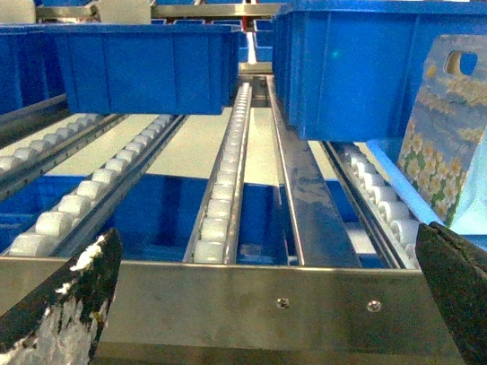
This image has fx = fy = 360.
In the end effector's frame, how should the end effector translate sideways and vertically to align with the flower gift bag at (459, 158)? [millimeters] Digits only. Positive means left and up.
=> [-166, -75]
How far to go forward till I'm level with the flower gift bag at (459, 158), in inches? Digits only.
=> 6.6
